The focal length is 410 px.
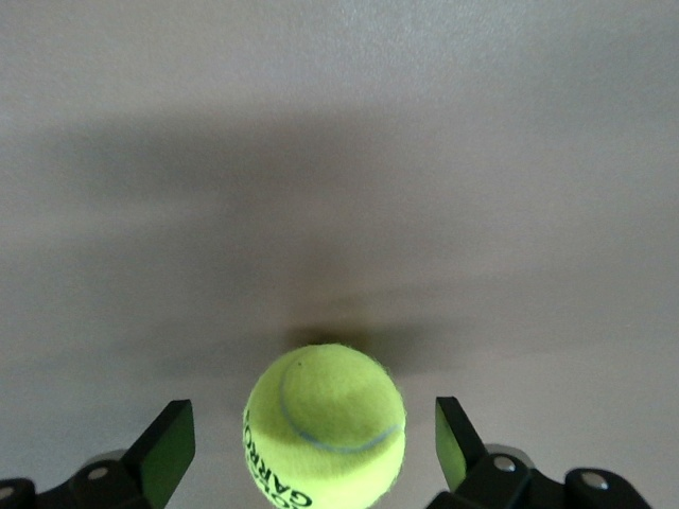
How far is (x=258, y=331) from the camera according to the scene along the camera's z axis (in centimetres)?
19.2

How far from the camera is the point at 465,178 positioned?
16.6cm

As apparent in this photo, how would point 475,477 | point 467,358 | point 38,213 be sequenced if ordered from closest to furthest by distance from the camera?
1. point 475,477
2. point 38,213
3. point 467,358

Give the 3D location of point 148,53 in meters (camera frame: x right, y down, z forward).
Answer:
(-0.069, -0.073, 0.146)

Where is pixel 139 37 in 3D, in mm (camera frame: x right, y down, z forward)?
(-72, -77, 144)

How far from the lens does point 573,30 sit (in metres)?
0.146

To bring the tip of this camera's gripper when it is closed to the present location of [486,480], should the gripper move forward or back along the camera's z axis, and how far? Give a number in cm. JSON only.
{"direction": "back", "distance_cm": 6.6}

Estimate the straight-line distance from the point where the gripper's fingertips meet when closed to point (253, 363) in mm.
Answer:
48

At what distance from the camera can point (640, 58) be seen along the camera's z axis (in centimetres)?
15.0

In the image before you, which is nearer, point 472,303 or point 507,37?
point 507,37

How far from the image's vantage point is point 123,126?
0.508ft

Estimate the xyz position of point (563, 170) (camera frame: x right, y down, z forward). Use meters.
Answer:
(0.090, -0.035, 0.165)

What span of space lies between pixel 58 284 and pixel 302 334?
4.33 inches

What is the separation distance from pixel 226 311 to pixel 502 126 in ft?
0.460

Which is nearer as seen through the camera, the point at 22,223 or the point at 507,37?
the point at 507,37

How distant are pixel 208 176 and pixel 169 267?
45mm

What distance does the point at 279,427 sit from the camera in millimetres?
151

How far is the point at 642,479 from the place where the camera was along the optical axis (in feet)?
0.774

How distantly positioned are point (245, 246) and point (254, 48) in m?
0.077

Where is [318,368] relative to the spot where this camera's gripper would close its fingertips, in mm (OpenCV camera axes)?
(1, -14, 2)

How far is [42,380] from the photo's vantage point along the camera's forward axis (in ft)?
0.651

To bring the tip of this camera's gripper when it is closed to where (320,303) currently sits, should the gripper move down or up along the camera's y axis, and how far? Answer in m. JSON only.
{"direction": "up", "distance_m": 0.038}

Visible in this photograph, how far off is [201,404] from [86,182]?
118mm

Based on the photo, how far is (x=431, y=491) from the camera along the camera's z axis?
0.236 meters

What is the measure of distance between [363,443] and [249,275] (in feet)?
0.273

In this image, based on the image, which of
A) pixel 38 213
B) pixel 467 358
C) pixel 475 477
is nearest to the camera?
pixel 475 477
